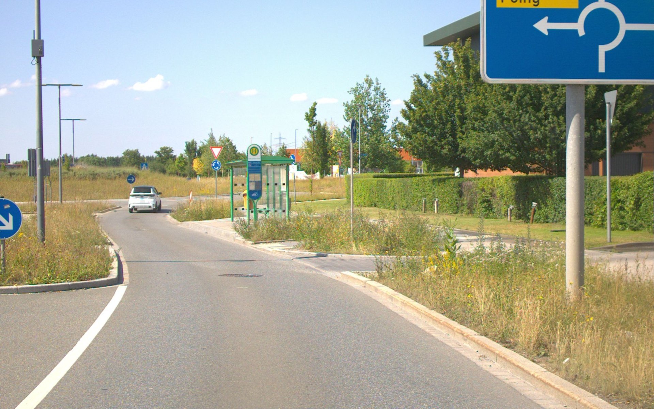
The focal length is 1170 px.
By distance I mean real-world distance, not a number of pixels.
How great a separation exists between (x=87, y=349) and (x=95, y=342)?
0.44 metres

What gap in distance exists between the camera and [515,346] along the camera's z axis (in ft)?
34.9

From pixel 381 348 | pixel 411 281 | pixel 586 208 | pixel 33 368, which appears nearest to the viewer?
pixel 33 368

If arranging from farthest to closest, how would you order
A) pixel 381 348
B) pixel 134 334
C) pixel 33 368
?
pixel 134 334
pixel 381 348
pixel 33 368

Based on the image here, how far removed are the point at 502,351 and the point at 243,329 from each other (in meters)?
3.28

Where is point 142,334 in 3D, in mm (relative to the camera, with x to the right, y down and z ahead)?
(-1891, 1379, 12102)

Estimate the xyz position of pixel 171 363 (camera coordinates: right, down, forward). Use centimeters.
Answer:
(-136, 143, 1030)

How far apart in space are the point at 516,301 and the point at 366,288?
18.4 ft

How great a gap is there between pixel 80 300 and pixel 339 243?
40.5ft

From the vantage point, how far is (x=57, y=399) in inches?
333

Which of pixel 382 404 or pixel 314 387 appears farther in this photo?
pixel 314 387

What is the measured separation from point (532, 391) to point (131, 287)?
962 cm

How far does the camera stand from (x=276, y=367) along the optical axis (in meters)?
9.89

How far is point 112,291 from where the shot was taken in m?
16.7

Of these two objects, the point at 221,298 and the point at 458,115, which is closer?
the point at 221,298

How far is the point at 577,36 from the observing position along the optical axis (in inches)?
550

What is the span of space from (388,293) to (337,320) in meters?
3.37

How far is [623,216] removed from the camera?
102 ft

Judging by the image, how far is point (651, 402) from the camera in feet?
24.9

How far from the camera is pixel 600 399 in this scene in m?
8.03

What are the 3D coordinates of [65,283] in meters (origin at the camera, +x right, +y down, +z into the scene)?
(-3.75, 1.19, 16.87)

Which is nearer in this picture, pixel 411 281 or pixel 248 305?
pixel 248 305

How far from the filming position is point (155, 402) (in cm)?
840
